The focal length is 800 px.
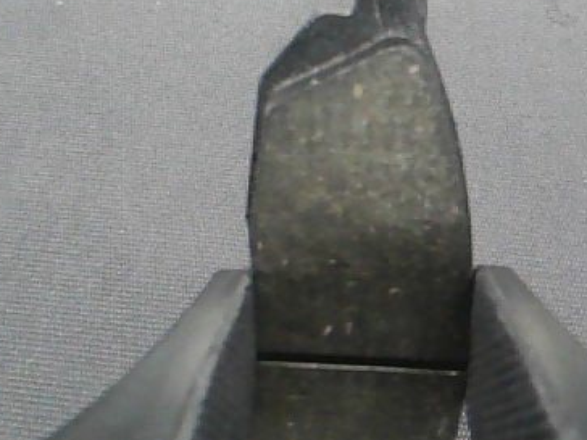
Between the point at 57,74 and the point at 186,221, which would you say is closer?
the point at 186,221

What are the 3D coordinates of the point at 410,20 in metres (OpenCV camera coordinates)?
(0.019, -0.033, 0.127)

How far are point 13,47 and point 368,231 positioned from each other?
36.4 cm

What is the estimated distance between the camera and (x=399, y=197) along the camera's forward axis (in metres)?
0.121

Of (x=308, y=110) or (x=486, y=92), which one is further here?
(x=486, y=92)

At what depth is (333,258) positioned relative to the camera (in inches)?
4.80

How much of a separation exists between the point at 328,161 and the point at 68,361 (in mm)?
238

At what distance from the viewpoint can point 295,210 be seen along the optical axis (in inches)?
4.79

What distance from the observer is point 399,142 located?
0.398 ft

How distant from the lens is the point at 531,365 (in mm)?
92

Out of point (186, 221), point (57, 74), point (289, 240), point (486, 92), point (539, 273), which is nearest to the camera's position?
point (289, 240)

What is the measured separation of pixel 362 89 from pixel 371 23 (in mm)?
13

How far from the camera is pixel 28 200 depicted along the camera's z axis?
1.238ft

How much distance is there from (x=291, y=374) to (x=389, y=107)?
0.143 ft

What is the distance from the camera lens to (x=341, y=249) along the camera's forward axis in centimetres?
12.2

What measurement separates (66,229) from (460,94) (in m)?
0.196

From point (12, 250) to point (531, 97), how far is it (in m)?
0.251

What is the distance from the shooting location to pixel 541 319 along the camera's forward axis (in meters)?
0.103

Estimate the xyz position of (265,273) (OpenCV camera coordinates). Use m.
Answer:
(-0.004, 0.008, 0.123)

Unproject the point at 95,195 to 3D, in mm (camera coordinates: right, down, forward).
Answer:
(-90, -12, 375)

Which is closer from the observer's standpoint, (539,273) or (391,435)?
(391,435)

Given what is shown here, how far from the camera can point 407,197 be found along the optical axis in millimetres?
121

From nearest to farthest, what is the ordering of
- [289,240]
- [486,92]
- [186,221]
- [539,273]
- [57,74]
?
[289,240] < [539,273] < [186,221] < [486,92] < [57,74]
